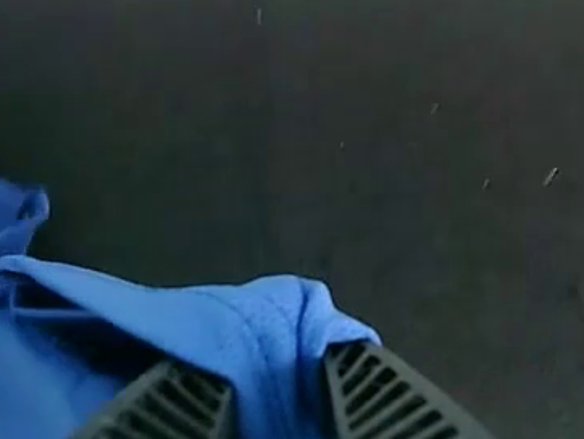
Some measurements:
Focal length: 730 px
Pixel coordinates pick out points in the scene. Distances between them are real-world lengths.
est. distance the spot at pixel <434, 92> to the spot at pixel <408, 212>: 0.066 m
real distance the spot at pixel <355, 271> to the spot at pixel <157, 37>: 0.151 m
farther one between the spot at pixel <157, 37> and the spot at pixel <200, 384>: the spot at pixel <157, 37>
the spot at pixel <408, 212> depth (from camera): 0.346 m
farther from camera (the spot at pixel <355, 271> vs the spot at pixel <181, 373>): the spot at pixel <355, 271>
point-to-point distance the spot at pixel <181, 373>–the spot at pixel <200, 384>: 0.004 m
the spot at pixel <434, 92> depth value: 0.368 m
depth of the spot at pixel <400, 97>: 0.365 m
